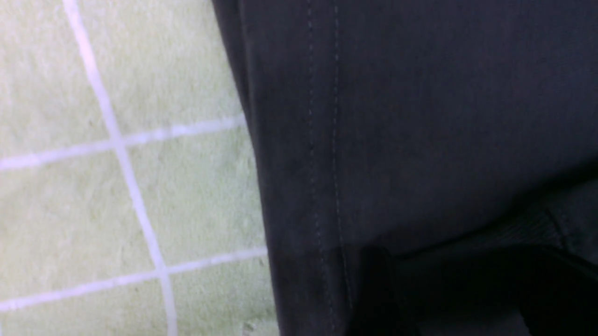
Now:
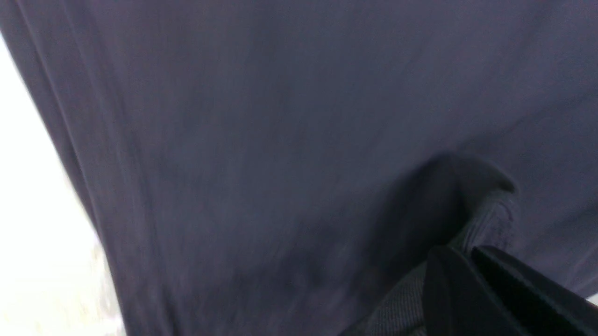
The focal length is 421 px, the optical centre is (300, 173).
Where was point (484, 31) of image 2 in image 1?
out of view
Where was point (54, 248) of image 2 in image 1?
[168, 127]
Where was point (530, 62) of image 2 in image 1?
out of view
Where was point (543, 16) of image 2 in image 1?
out of view
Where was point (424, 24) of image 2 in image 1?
out of view
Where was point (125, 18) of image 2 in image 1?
out of view
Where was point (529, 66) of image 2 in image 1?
out of view
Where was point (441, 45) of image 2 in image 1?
out of view
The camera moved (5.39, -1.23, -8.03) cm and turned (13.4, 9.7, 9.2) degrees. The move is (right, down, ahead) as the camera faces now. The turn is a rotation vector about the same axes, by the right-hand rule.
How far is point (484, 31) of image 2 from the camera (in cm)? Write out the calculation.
Match in image 1: out of view, so can't triangulate
Estimated depth ~ 22.6 cm
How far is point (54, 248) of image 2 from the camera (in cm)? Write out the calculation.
Match in image 1: (168, 127)
Lens distortion: small
Corrected for the turn = (168, 127) rotated by (-13.4, -9.7, -9.2) degrees = (85, 256)
Parallax in x = 85 - 54 = 31 px
Pixels from centre = 85 - 300 = -215 px
Depth = (focal length * move right - pixels from centre * move ahead) / parallax = (421 * 5.39 - (-215) * (-8.03)) / 31 = (2269.19 - 1726.45) / 31 = 542.74 / 31 = 17.5 cm
